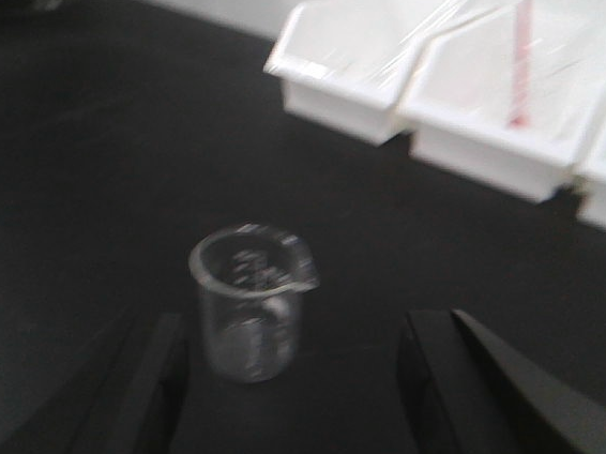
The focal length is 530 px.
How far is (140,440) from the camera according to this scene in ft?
0.261

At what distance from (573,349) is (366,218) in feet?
0.590

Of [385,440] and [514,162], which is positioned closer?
[385,440]

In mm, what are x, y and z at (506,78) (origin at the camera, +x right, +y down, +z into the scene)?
(230, -168, 603)

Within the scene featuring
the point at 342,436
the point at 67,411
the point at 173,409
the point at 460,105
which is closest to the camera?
the point at 67,411

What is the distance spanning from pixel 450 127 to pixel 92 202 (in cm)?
31.7

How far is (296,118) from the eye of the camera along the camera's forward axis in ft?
1.983

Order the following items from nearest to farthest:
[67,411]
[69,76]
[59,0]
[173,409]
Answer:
1. [67,411]
2. [173,409]
3. [69,76]
4. [59,0]

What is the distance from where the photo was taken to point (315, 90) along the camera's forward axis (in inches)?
22.00

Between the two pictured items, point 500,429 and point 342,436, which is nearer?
point 500,429

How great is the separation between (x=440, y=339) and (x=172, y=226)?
0.350 meters

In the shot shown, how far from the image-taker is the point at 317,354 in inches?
13.17

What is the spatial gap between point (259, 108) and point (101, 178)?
0.217m

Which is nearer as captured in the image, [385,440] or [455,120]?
[385,440]

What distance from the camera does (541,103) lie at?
59.6 centimetres

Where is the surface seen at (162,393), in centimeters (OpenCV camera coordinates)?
(-2.4, 2.9, 9.3)

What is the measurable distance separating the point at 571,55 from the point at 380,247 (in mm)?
352

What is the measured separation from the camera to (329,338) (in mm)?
346

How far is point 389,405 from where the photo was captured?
313 millimetres

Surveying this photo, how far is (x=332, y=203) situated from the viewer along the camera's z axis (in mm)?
470

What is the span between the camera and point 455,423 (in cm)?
8.4

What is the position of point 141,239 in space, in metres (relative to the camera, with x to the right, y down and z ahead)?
(-0.125, 0.010, 0.412)

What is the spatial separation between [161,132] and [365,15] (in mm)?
299
